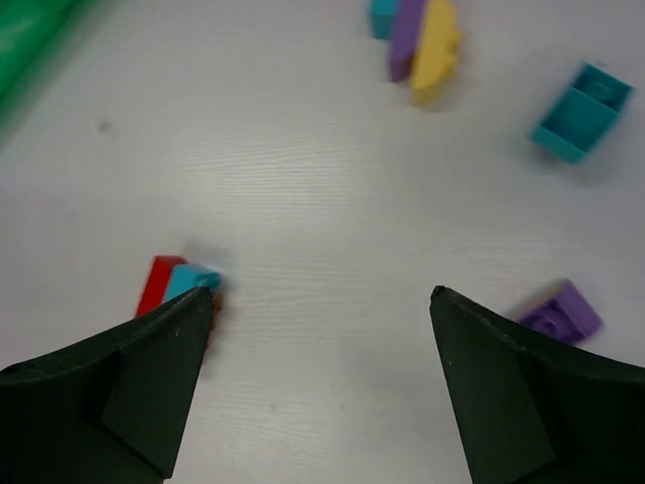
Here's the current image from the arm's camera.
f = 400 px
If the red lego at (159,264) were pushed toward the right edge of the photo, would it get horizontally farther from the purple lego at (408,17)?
no
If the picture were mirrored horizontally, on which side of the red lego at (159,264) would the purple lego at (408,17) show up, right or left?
left
